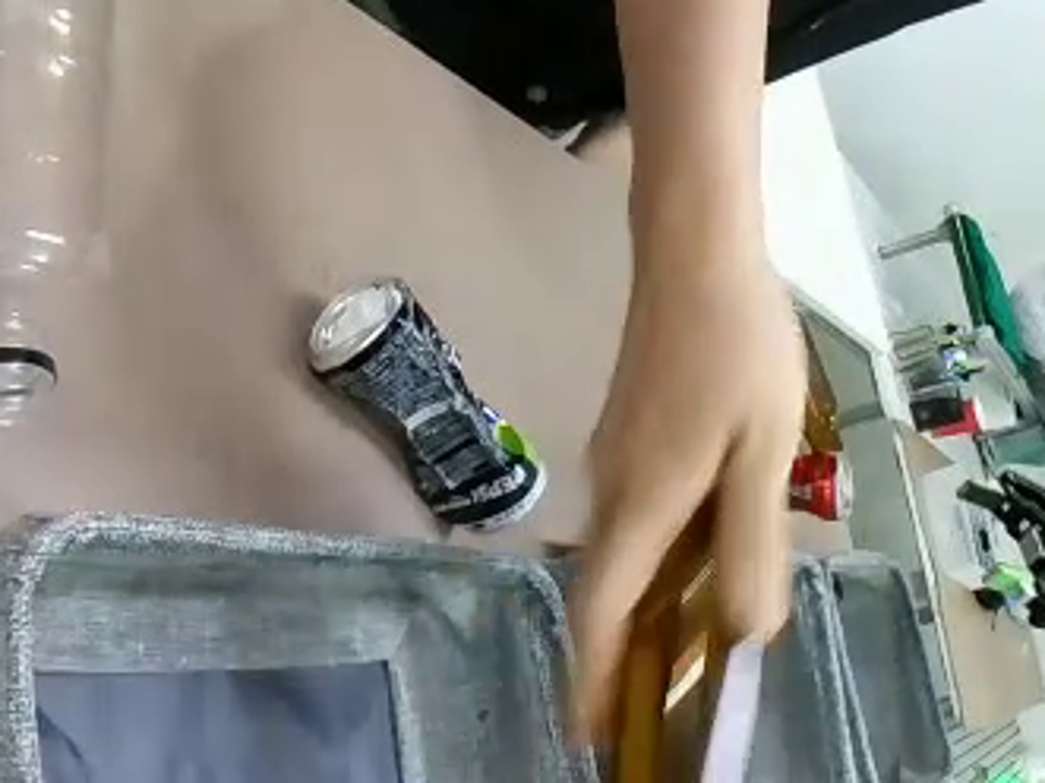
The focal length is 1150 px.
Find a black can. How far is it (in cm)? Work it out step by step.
Position in the image: (427, 396)
Edges: (337, 299), (509, 524)
Apparent size = √((509 − 337)² + (524 − 299)²) = 283 px
True size ≈ 13.8 cm
Distance from the camera = focal length × true size ÷ apparent size = 1150 × 13.8 ÷ 283 = 56.1 cm
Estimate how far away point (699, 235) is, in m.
0.362
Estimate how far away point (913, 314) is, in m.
2.444
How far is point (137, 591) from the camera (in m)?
0.366
